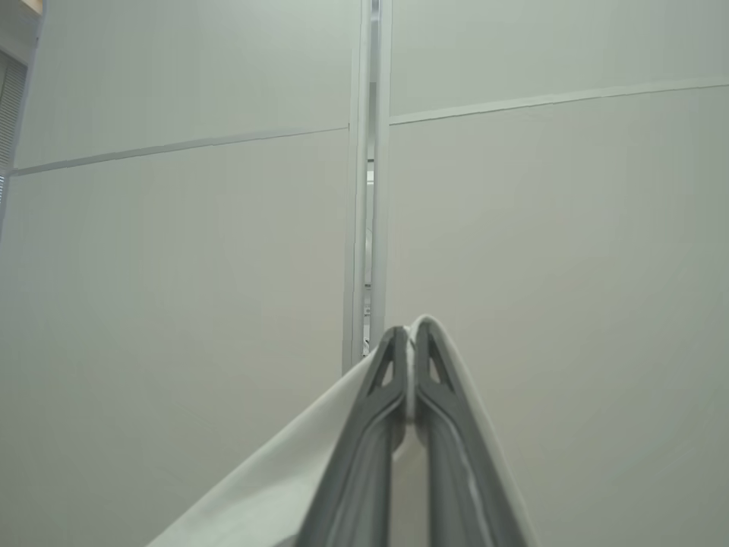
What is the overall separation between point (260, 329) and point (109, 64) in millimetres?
683

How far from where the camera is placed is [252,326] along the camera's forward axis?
70.2 centimetres

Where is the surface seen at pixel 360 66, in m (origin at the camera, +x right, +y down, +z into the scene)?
(-0.007, -0.360, 0.656)

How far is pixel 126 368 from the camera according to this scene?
83.3 cm

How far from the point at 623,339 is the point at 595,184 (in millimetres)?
233

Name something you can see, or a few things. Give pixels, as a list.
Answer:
- white cloth (286,485)

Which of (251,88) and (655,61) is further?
(251,88)

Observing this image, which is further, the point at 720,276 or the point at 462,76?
the point at 462,76

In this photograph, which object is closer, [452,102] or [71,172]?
[452,102]

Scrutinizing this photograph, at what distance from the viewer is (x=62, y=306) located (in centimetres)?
86.8

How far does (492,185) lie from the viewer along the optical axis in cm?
57.9

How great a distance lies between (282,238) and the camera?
0.672m

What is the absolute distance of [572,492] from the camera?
54.0cm

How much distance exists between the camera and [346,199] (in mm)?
640

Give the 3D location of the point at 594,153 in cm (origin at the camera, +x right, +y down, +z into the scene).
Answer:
(35.1, -18.3, 53.7)

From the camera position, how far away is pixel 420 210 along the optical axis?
0.600m

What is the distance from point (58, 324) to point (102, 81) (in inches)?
21.44

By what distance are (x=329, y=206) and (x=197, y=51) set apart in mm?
453
